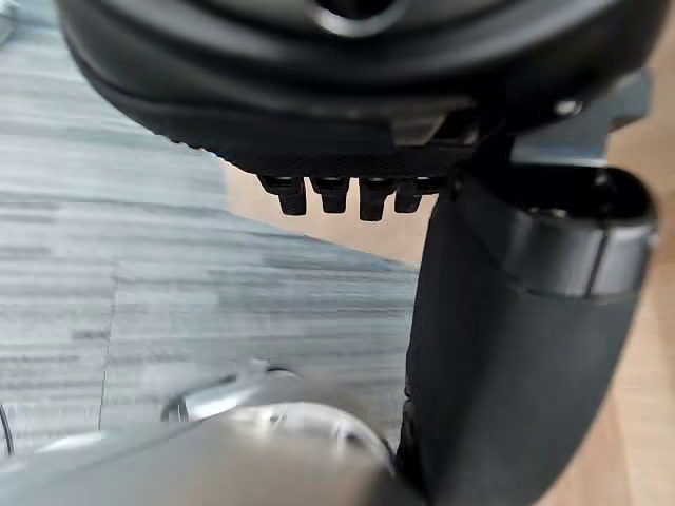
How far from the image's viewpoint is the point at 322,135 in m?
0.05

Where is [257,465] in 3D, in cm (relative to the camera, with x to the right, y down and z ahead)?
(-2.7, 5.8, 9.2)

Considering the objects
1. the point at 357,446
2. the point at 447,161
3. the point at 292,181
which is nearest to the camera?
the point at 447,161

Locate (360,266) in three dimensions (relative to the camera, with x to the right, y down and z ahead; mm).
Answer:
(17, -4, 645)

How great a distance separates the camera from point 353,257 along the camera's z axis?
64.5 cm

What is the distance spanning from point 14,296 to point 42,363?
0.355 ft

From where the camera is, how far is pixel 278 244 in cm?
60.2

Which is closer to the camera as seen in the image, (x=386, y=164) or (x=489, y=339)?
(x=489, y=339)

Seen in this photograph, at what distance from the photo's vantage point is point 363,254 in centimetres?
65.3

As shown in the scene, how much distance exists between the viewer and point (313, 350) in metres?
0.58

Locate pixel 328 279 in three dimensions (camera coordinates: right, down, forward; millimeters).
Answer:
(-46, 23, 617)

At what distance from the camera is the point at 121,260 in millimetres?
512

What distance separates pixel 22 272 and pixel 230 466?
58.4 cm

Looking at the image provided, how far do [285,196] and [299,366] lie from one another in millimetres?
487

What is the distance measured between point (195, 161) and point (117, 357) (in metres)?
0.36

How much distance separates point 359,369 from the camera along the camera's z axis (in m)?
0.60

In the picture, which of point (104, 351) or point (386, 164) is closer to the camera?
point (386, 164)

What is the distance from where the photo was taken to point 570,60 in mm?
39

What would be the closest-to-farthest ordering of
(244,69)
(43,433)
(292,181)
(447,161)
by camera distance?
(244,69) → (447,161) → (292,181) → (43,433)

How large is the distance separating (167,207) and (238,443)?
551 mm

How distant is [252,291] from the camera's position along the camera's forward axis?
0.57 m

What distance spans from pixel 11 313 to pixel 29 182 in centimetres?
20.9
